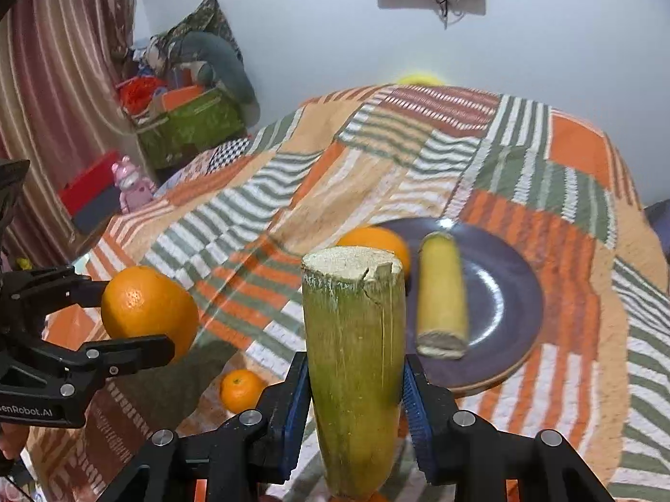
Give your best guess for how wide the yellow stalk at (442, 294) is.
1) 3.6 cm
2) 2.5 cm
1)
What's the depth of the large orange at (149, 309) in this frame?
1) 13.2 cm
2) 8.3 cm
1)
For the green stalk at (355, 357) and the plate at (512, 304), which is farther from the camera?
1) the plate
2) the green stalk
1)
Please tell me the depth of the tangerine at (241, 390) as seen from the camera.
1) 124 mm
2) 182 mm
2)
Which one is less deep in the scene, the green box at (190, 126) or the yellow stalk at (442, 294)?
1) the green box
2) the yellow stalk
2)
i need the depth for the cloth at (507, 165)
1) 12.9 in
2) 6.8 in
1)
